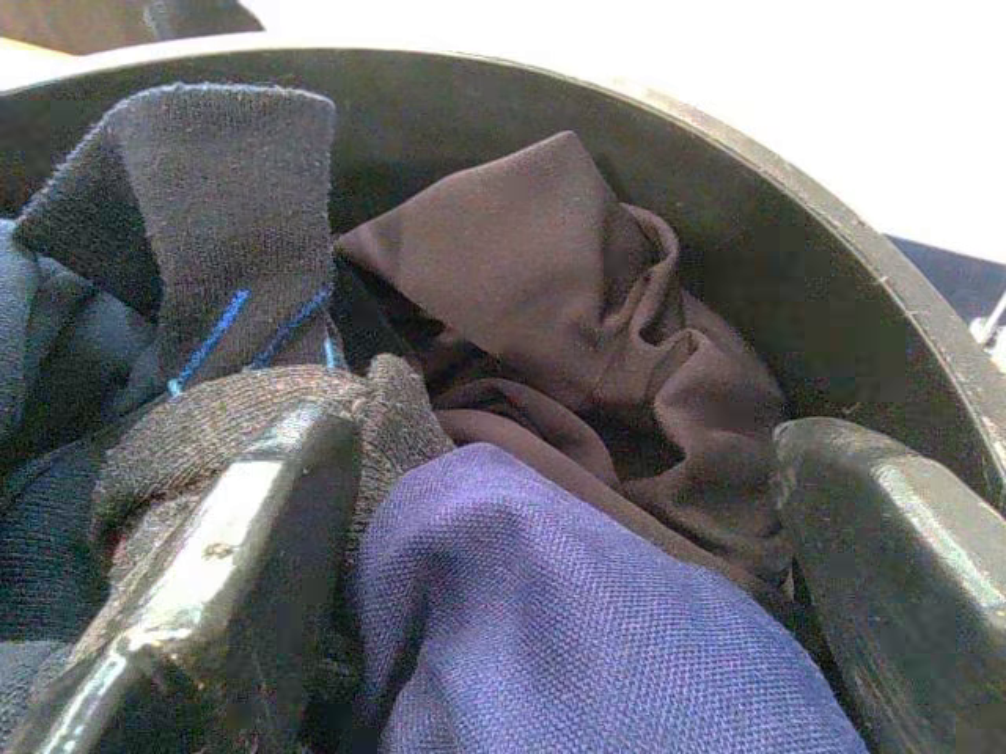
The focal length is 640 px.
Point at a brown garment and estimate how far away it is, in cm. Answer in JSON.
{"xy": [571, 354], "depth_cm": 16.4}
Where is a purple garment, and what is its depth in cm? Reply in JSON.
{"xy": [528, 627], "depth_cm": 8.0}
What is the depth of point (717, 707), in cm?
6.9
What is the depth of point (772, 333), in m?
0.183
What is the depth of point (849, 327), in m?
0.159
